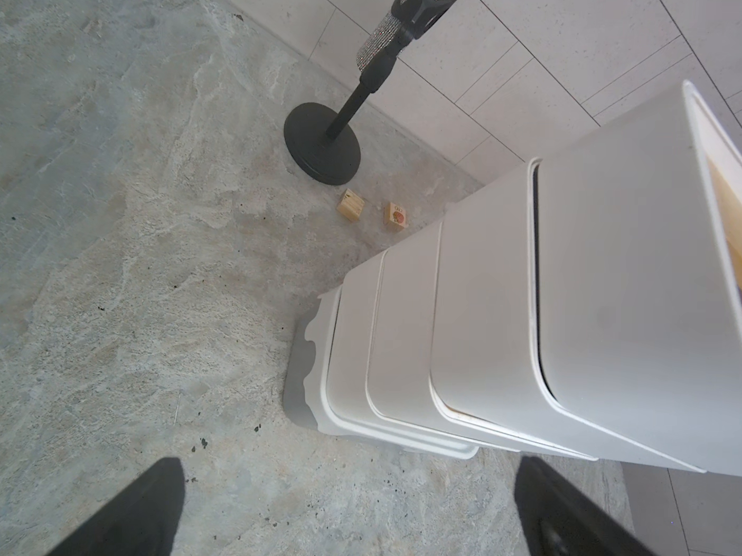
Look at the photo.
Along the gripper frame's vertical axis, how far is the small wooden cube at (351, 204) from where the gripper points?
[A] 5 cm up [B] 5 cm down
[B] 5 cm down
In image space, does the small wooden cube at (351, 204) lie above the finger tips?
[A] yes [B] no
[A] yes
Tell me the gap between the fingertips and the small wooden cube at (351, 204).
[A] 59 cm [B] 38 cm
[B] 38 cm
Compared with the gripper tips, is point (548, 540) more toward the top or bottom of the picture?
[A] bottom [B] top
[A] bottom
